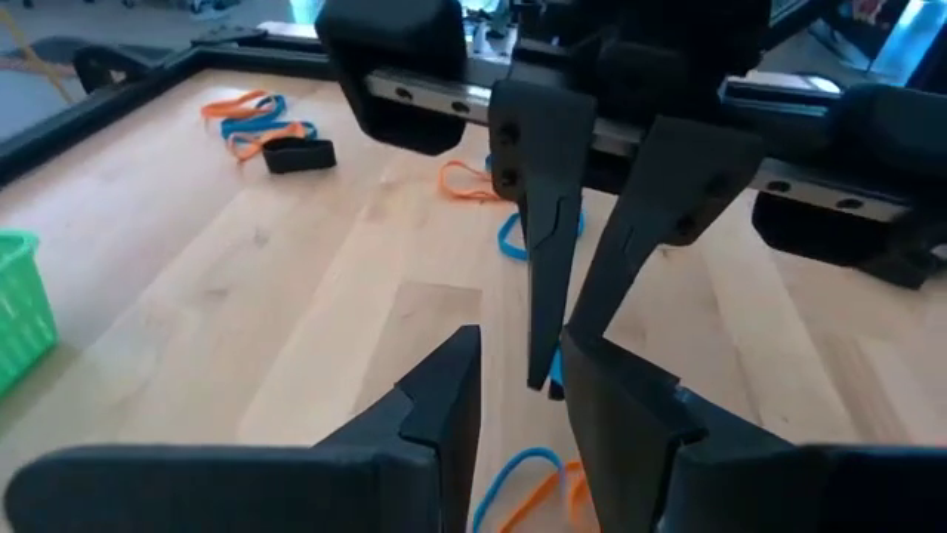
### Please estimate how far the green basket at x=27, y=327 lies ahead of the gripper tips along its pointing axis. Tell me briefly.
Estimated 10.0 centimeters.

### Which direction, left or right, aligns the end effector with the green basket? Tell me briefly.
Left, no doubt.

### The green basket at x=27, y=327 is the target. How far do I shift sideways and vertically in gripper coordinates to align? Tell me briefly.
Go 21.9 centimeters left and 4.4 centimeters down.

